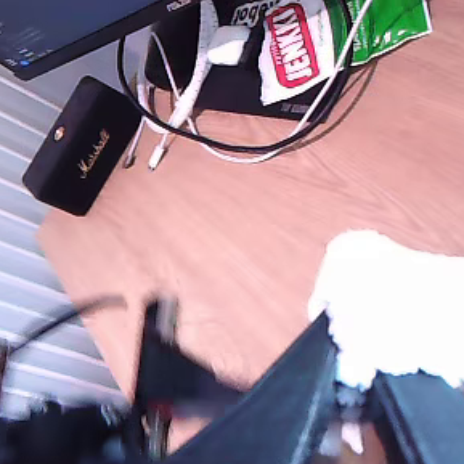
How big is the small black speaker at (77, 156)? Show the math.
Physical size ≈ 15.8 cm
Edge pixels: (49, 204), (116, 90)
Size in pixels = sqrt((116 - 49)^2 + (204 - 90)^2) = 132 px
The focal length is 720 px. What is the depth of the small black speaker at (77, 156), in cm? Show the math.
Depth = focal length * physical size / size in pixels = 720 * 15.8 / 132 = 86.2 cm
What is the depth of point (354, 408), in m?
0.112
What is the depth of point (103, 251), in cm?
83.6
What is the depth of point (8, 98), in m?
0.918
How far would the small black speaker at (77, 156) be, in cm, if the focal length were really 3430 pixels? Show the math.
Depth = focal length * physical size / size in pixels = 3430 * 15.8 / 132 = 410.6 cm
